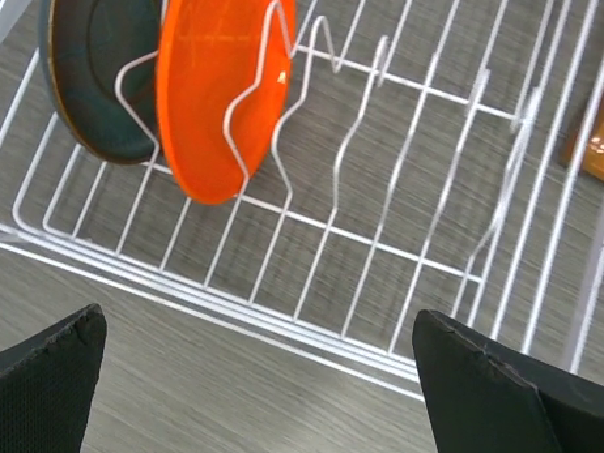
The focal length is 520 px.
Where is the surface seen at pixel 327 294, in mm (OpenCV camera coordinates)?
(16, 45, 337)

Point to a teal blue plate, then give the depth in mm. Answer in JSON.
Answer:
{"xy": [103, 54], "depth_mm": 276}

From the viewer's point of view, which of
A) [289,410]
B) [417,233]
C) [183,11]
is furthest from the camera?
[417,233]

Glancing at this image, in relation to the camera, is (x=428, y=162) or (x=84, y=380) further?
(x=428, y=162)

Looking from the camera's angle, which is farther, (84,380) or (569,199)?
(569,199)

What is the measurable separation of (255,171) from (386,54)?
126mm

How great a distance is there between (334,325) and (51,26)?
230 mm

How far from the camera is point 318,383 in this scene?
1.069 feet

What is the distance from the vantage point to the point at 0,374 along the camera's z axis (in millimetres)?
90

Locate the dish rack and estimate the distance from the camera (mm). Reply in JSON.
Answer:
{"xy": [432, 210], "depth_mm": 352}

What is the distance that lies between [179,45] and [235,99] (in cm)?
5.1

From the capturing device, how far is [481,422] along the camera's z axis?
0.343 feet

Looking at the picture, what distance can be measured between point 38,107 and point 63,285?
4.97 inches

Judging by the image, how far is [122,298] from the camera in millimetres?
329

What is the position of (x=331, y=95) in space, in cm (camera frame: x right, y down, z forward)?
(2.0, -9.0, 36.4)

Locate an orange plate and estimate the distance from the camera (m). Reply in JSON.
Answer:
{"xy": [221, 62], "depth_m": 0.279}

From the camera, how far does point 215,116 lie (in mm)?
282

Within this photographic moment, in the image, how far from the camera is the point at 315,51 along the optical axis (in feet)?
1.19

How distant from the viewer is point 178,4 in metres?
0.22

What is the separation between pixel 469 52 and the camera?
14.72 inches
